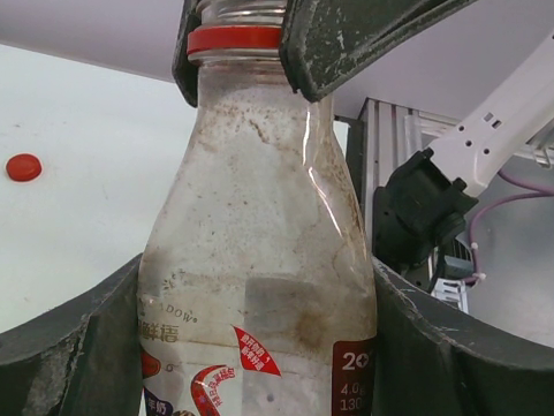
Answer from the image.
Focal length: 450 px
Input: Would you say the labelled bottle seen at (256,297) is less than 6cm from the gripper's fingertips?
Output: yes
